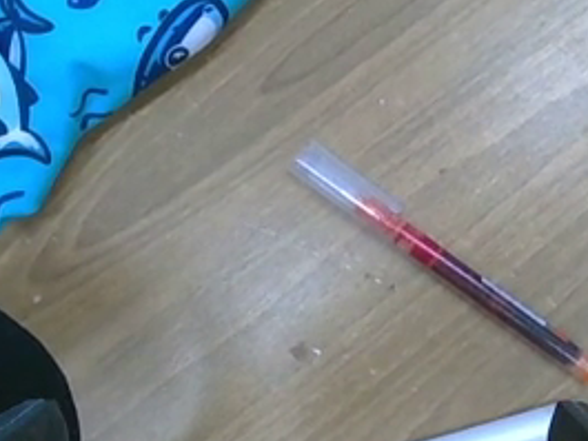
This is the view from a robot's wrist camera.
Checking: how far is the spot at (171,151) from the spot at (269,271)? Measure in millimeters. No need to be exact. Spell it out.
Sixty-one millimetres.
Next, the distance between the spot at (331,408) and the spot at (147,14). Measure in millimeters. No need to be exact. Spell it out.
One hundred sixty-two millimetres.
i need the depth for the spot at (260,380)
Measure in millimeters. No need to be exact. Spell it out.
Three hundred thirty-nine millimetres.
Estimate the camera's range to the spot at (269,271). Measure in millimeters. No need to be exact. Spell it out.
Three hundred forty-two millimetres.
What is the distance between the camera and the spot at (171,151)? Measure in millimeters. No need to be exact. Spell it out.
Three hundred fifty millimetres.
What is the depth value of the spot at (331,408)? Measure in millimeters. No need to be exact. Spell it out.
Three hundred thirty-five millimetres.
